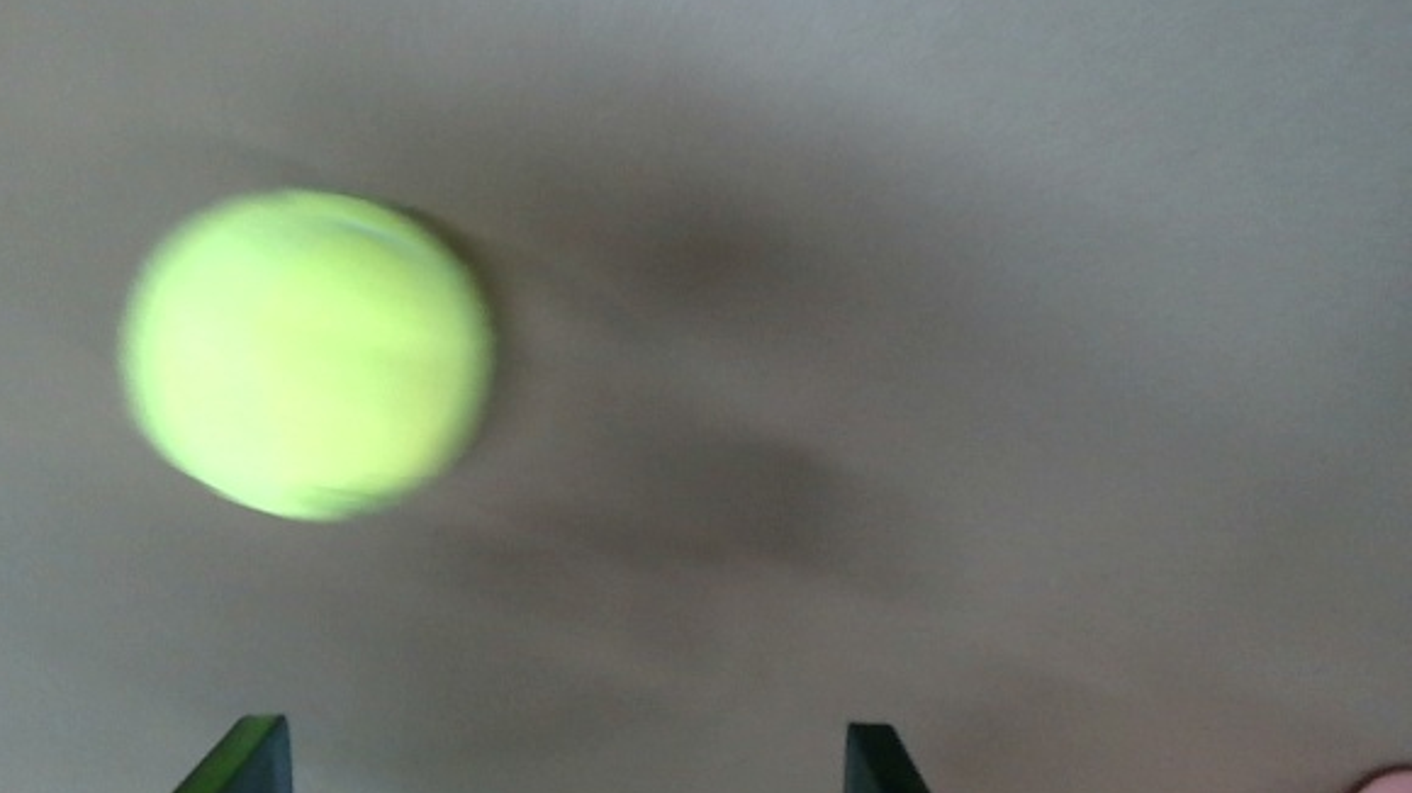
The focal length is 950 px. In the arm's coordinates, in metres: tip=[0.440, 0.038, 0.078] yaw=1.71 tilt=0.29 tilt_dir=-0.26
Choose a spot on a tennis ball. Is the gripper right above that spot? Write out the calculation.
Tennis ball: pixel (305, 339)
Where the gripper would land: (628, 525)
Offset right in the picture ≈ -0.066 m
Offset up in the picture ≈ 0.054 m
Picture right, in the arm's axes = (cos(yaw), sin(yaw)) = (cos(1.71), sin(1.71)) = (-0.139, 0.990)
Picture up, in the arm's axes = (-sin(yaw), cos(yaw)) = (-0.990, -0.139)
Move = offset right · picture right + offset up · picture up = -0.066 · (-0.139, 0.990) + 0.054 · (-0.990, -0.139) = (-0.044, -0.073) m
Target = tip + move = (0.440, 0.038) + (-0.044, -0.073) = (0.396, -0.035) m
Distance to move = √((-0.044)² + (-0.073)²) = 0.085 m
Lined up (within 0.02 m)? 0.085 ≥ 0.02, so no
